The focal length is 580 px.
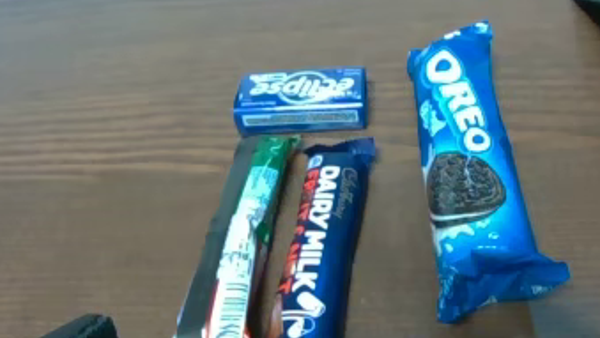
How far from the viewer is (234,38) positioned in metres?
0.440

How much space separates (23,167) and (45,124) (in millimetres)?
39

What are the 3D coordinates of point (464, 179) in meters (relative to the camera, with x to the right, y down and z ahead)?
(0.072, 0.005, 0.244)

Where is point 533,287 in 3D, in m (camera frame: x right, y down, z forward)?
(0.099, 0.050, 0.234)

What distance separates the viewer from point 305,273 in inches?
10.03

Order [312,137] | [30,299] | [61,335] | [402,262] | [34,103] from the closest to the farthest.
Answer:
1. [61,335]
2. [402,262]
3. [30,299]
4. [312,137]
5. [34,103]

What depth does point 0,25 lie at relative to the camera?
51.6 centimetres

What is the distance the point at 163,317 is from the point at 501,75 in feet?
0.793

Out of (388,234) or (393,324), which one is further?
(388,234)

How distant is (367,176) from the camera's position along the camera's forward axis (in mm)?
306

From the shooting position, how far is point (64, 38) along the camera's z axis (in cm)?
48.3

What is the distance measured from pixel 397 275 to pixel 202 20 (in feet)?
0.937

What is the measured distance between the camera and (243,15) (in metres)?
0.462

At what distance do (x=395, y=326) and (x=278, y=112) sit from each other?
0.144 m

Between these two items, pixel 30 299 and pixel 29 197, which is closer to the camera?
pixel 30 299

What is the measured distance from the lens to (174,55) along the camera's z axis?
43.6cm

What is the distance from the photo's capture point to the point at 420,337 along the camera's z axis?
24.5 cm

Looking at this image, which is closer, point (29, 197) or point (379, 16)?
point (29, 197)

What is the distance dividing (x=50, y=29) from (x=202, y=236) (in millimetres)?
284

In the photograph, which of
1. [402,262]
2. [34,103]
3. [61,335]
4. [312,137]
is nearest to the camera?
[61,335]

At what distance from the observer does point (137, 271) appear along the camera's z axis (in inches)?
11.84

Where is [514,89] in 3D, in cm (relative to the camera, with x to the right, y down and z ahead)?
(13.4, -5.0, 34.3)
